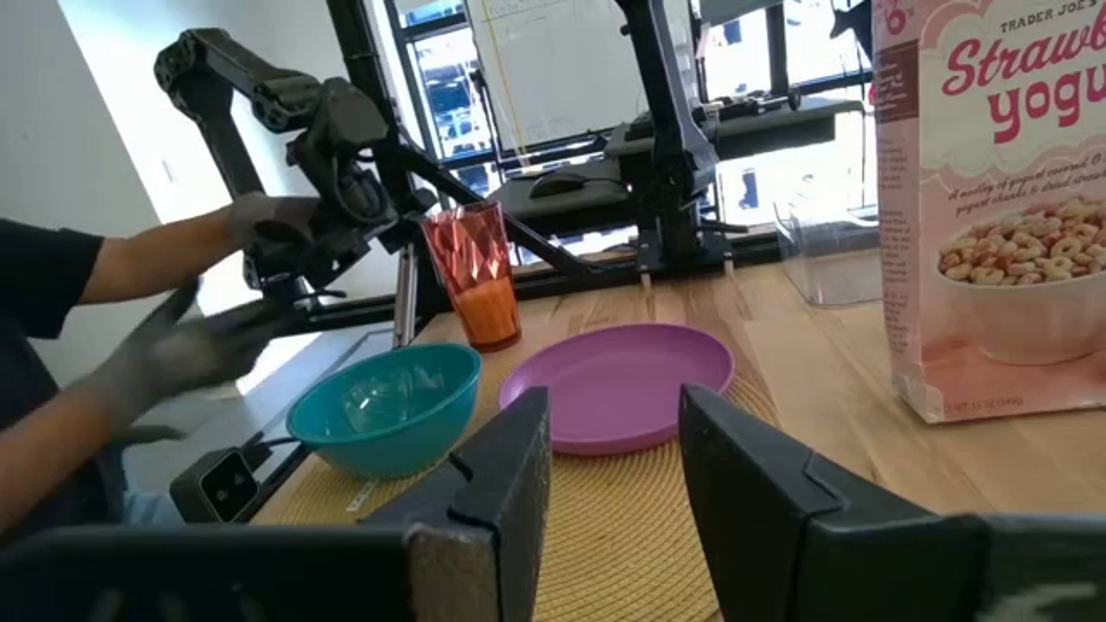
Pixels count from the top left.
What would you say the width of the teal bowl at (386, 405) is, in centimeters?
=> Somewhere near 12.3 centimeters.
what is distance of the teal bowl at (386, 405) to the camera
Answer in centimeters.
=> That's 49.4 centimeters.
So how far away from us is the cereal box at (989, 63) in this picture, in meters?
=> Somewhere near 0.284 meters.
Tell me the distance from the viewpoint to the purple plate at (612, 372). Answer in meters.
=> The purple plate at (612, 372) sits about 0.514 meters away.
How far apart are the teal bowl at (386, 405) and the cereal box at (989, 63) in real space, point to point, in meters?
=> Estimated: 0.476 meters.
